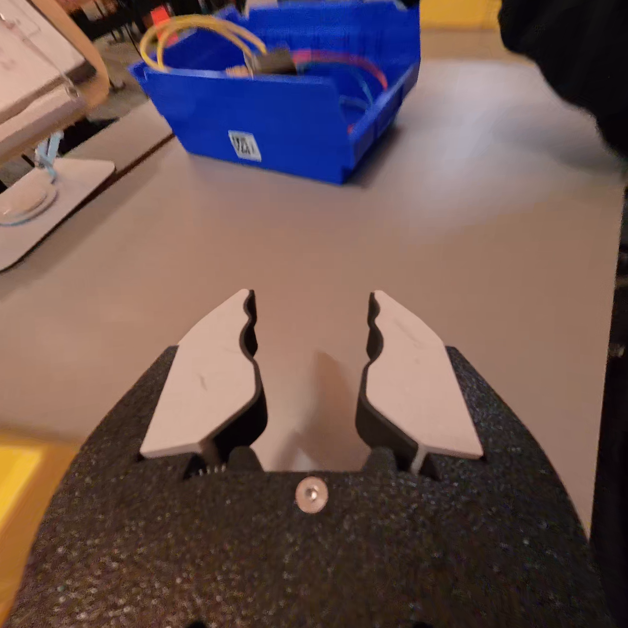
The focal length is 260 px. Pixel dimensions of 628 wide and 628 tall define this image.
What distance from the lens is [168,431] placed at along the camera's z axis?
64 millimetres

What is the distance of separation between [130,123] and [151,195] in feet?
0.86

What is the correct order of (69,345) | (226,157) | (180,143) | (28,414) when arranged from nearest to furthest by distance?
(28,414) < (69,345) < (226,157) < (180,143)

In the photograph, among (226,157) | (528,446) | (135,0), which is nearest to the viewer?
(528,446)

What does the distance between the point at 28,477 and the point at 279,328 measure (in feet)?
0.56

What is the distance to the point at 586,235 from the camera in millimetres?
232

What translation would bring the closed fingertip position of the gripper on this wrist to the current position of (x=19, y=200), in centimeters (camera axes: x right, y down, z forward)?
(-42.5, -15.4, 23.7)

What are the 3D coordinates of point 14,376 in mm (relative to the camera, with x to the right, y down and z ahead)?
(-271, 57, 239)

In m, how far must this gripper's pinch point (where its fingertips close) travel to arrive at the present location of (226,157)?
0.33

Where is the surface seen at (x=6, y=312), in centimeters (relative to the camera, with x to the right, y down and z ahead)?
(-33.0, -0.2, 28.3)

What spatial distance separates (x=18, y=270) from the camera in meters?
0.32

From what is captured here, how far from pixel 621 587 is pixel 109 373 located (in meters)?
0.36

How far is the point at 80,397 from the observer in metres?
0.22

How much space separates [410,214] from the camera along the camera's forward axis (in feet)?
0.90

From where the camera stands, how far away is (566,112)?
1.061 ft

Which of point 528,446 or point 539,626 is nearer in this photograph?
point 539,626

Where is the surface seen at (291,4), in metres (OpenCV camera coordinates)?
(-0.030, -0.418, 0.356)

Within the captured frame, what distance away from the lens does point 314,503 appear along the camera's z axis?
2.04 inches

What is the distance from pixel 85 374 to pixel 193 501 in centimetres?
25.6

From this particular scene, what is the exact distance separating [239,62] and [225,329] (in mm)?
535

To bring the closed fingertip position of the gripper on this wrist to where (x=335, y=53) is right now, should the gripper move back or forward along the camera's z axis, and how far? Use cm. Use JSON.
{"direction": "forward", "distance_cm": 22.5}

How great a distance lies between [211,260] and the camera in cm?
28.1

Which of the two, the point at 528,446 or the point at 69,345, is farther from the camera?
the point at 69,345

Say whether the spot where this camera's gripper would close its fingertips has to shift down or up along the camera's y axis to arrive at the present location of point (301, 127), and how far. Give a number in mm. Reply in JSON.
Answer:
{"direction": "up", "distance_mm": 179}

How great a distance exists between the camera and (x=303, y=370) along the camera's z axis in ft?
0.68

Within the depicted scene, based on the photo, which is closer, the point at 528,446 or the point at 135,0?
the point at 528,446

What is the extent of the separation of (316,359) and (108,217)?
1.136ft
